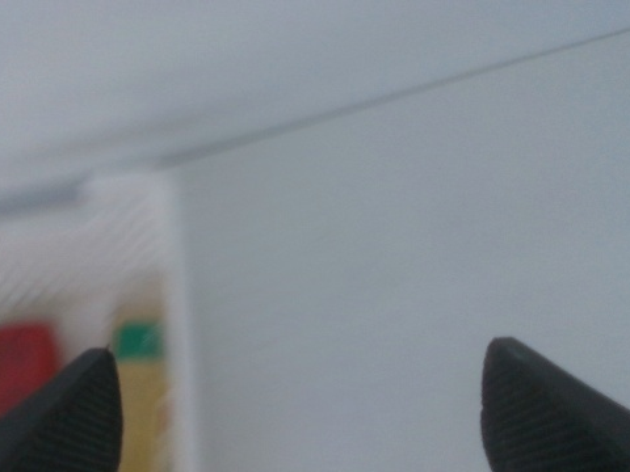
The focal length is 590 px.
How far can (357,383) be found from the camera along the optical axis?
45.3cm

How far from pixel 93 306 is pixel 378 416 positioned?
0.241m

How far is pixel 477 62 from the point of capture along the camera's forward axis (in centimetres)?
55.8

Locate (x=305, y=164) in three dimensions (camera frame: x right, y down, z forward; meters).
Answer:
(-0.009, -0.065, 0.539)

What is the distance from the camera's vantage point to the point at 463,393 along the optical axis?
45.0 cm

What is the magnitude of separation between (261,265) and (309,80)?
161 millimetres

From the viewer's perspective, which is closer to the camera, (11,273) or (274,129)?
(11,273)

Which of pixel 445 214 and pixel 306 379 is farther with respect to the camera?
pixel 445 214

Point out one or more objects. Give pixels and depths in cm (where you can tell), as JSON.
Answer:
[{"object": "dustbin", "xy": [175, 262]}, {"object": "red can", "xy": [16, 367], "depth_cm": 42.0}, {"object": "yellow tea bottle", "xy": [139, 392], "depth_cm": 43.4}]

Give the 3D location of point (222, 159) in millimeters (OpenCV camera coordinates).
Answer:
(-85, -71, 541)

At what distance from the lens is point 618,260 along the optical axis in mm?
497

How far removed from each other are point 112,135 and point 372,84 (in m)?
0.230

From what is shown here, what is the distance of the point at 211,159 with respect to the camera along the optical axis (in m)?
0.541

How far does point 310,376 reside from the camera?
17.92 inches

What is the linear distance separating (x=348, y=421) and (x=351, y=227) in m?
0.160

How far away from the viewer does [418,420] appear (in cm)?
44.2

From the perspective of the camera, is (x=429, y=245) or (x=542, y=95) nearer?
(x=429, y=245)

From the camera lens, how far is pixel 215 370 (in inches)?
17.98
